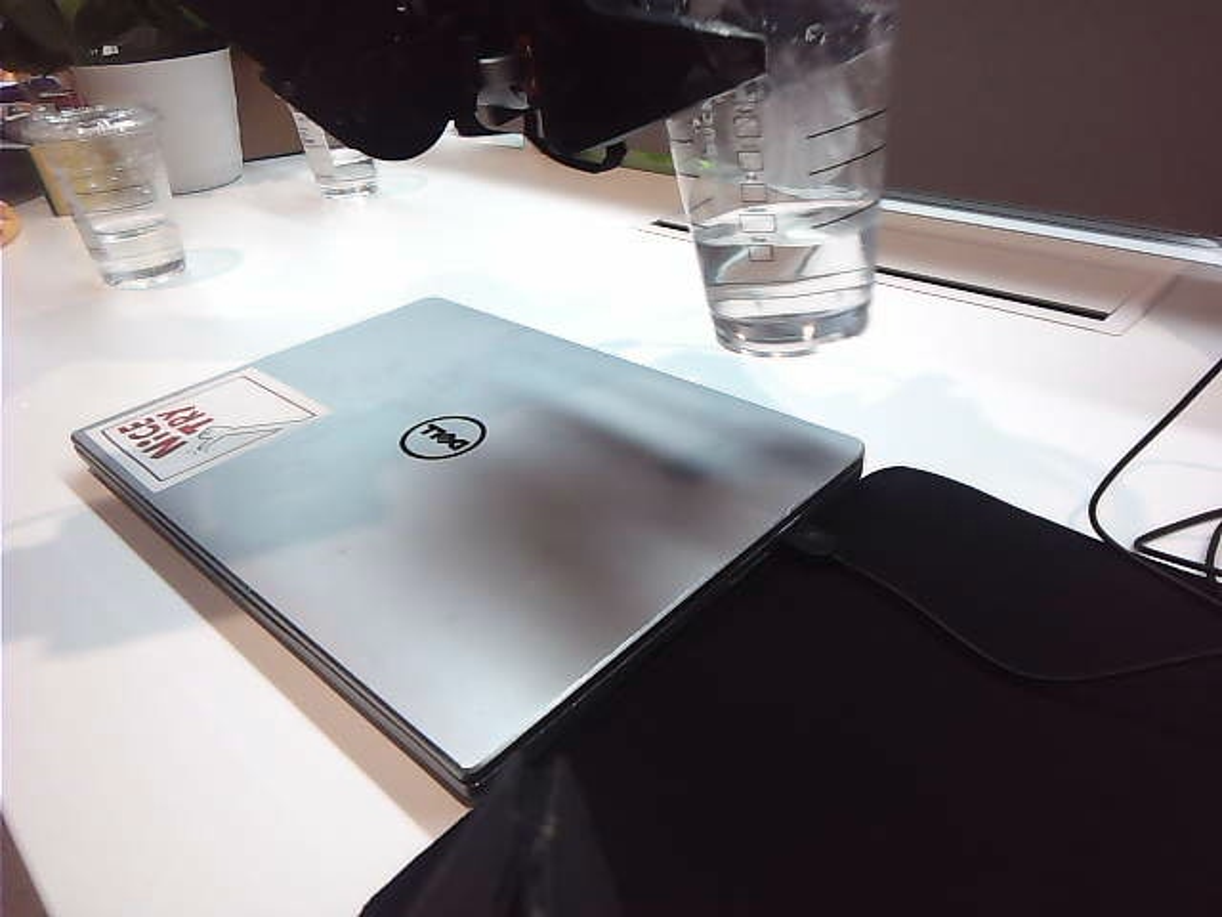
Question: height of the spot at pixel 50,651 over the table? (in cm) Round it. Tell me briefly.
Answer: It's 0 cm up.

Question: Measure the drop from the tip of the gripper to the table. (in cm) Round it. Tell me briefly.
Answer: I'd estimate 14 cm.

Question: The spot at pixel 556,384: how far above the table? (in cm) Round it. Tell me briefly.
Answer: It's 2 cm up.

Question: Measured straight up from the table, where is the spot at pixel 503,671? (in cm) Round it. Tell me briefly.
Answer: Its height is 2 cm.

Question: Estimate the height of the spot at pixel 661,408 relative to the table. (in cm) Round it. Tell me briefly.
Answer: It's 2 cm up.

